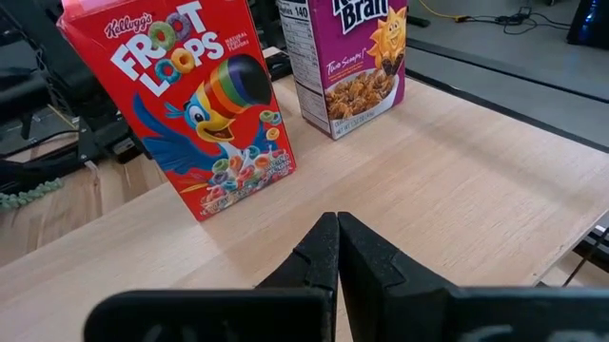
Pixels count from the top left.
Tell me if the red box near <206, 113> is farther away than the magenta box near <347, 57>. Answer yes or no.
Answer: no
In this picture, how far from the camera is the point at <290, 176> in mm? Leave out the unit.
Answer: 208
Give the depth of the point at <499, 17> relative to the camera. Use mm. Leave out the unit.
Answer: 2614
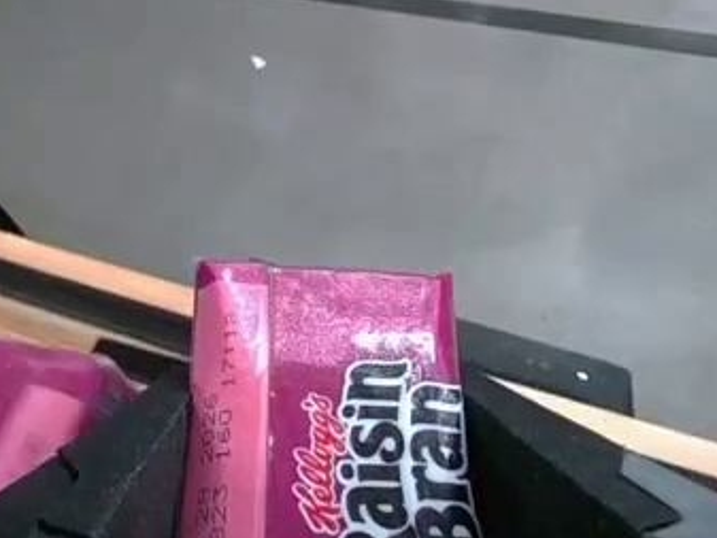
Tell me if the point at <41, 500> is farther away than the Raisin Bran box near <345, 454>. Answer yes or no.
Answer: no
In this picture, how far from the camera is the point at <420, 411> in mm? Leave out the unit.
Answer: 92
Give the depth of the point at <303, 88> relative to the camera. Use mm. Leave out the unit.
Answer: 1651
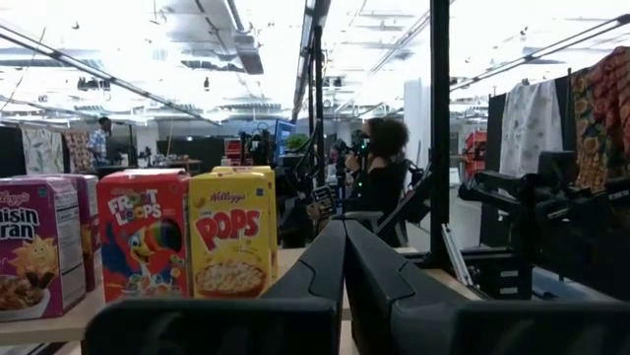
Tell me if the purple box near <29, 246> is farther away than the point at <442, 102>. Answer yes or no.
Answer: no
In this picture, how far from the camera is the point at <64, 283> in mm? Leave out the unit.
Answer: 274
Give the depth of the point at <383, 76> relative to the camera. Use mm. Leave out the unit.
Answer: 4807
